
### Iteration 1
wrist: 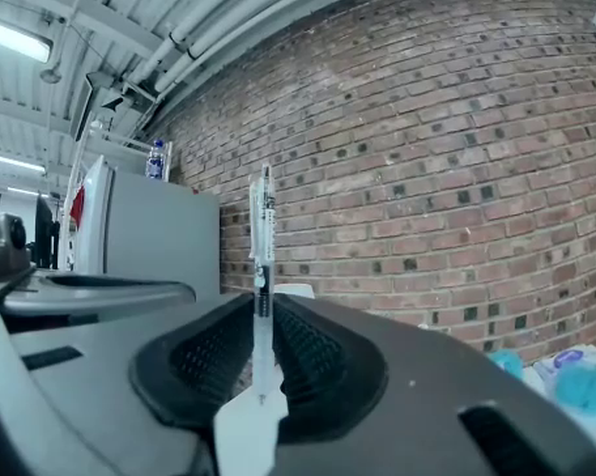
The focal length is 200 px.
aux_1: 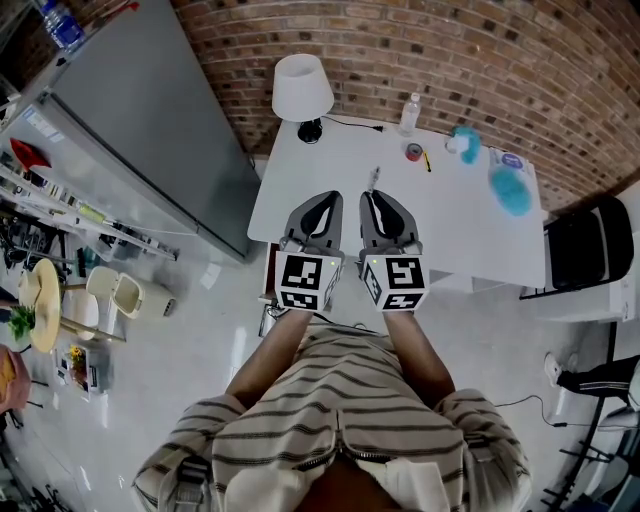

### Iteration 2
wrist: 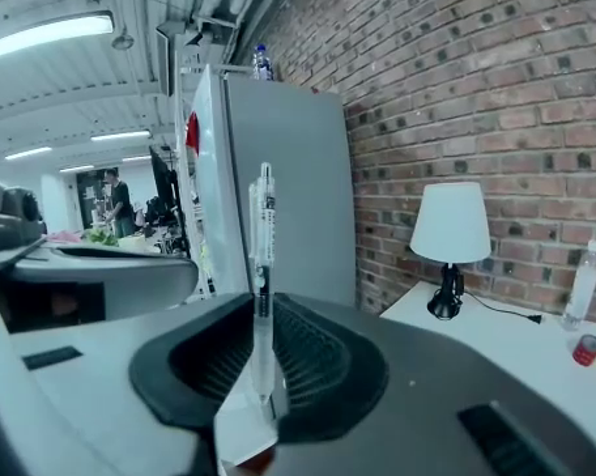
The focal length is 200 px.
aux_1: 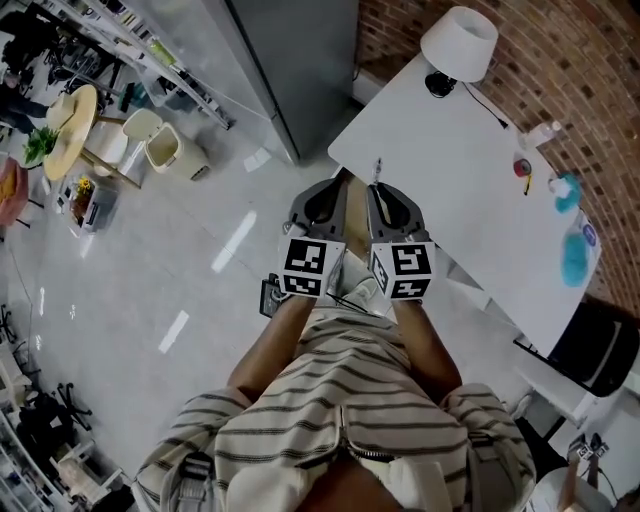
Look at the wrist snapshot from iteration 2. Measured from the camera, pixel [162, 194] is 72 inches away.
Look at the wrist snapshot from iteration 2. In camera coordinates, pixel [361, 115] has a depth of 28 inches.
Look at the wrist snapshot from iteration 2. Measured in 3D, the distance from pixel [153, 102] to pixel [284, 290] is 143 inches.
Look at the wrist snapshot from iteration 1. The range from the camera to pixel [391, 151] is 24 inches.
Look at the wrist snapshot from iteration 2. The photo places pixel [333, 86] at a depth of 30 inches.
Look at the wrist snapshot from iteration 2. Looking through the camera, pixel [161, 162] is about 71 inches away.
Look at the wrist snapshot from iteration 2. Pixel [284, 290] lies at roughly 27 inches from the camera.
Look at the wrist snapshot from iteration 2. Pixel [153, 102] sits 87 inches from the camera.
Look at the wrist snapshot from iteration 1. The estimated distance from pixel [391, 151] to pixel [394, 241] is 12 inches.
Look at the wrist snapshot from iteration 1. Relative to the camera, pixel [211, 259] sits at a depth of 32 inches.
